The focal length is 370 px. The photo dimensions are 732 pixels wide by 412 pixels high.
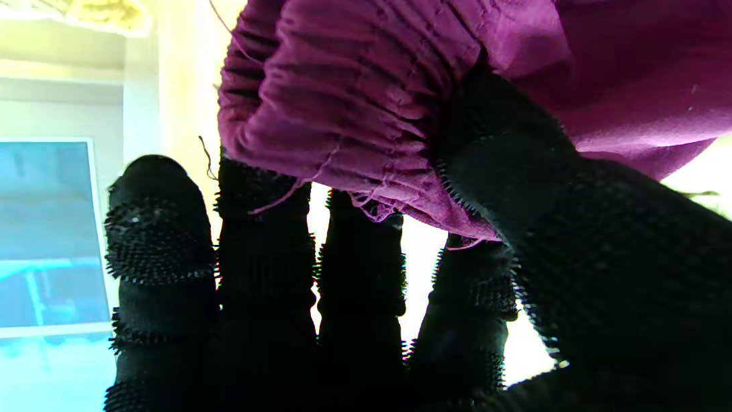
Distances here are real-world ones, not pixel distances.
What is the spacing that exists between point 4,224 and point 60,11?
22.1 cm

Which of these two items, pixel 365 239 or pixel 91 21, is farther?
pixel 91 21

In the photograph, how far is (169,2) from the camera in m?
0.400

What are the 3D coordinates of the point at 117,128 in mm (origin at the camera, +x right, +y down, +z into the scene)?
(-263, -82, 376)

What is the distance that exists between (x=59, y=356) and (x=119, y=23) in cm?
37.8

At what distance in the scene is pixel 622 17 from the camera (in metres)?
0.112

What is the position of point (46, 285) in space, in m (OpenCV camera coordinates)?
(-0.342, 0.085, 0.378)

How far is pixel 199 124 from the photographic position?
421 mm

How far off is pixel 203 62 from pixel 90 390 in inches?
16.26

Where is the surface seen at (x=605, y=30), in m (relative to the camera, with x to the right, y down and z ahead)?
(0.072, -0.053, 0.112)

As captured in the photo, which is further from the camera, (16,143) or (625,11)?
(16,143)

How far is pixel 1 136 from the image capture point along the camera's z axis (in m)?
0.329

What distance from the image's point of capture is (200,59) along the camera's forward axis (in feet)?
1.381

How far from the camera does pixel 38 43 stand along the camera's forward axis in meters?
0.343

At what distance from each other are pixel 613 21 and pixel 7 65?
47.6 centimetres

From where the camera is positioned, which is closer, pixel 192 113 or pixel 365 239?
pixel 365 239

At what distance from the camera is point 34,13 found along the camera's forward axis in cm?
34.2

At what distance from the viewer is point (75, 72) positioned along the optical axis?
358 millimetres

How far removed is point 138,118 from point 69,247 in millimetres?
154

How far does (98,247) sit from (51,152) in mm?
107

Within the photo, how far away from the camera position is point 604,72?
11.3 centimetres
